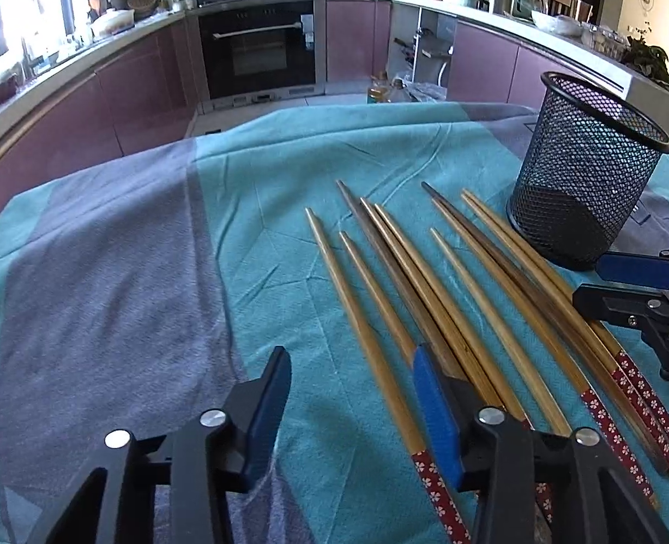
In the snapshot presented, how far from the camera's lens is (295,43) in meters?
1.810

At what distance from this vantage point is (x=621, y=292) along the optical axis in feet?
0.369

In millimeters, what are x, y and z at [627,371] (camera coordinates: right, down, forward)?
(149, 52, 117)

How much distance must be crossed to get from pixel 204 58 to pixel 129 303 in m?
2.226

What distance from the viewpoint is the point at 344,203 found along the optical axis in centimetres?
20.1

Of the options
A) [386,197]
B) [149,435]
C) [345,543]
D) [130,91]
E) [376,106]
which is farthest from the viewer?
[130,91]

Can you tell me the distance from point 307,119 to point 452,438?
259 millimetres

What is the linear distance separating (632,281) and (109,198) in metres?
0.345

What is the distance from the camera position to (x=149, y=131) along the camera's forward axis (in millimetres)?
1115

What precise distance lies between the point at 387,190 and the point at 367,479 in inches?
6.60

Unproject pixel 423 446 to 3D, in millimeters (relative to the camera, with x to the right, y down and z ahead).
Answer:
(32, 65, 110)

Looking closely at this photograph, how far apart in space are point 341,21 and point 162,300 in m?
2.274

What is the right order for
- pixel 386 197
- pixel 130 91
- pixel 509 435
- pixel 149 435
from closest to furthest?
1. pixel 509 435
2. pixel 149 435
3. pixel 386 197
4. pixel 130 91

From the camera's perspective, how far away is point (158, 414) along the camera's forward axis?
0.383 ft

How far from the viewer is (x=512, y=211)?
7.50 inches

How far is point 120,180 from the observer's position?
0.773ft

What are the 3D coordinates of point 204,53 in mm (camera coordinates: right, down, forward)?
(-851, -1383, 1701)

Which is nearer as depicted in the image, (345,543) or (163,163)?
(345,543)

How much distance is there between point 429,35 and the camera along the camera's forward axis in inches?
51.12

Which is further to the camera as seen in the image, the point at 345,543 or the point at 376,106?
the point at 376,106

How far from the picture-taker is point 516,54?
752 mm

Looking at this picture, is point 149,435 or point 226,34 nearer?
point 149,435

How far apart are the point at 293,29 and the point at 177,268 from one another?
2.200 metres
